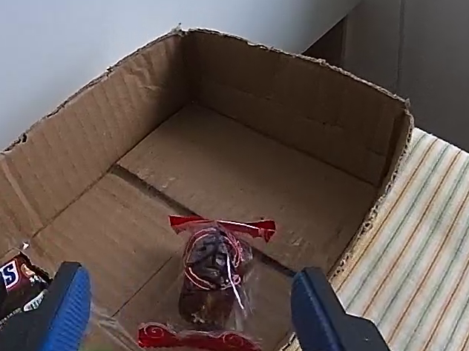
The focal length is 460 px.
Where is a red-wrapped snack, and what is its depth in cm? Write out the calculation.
Position in the image: (219, 254)
Edge pixels: (218, 329), (222, 221)
Size in pixels = sqrt((222 - 218)**2 + (329 - 221)**2) = 108 px
Actual size ~ 5.2 cm
Distance = focal length * actual size / size in pixels = 460 * 5.2 / 108 = 22.1 cm
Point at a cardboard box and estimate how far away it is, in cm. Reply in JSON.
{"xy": [211, 124], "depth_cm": 31.3}
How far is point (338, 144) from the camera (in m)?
0.266
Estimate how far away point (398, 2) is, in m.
0.603
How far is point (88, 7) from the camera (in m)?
0.311
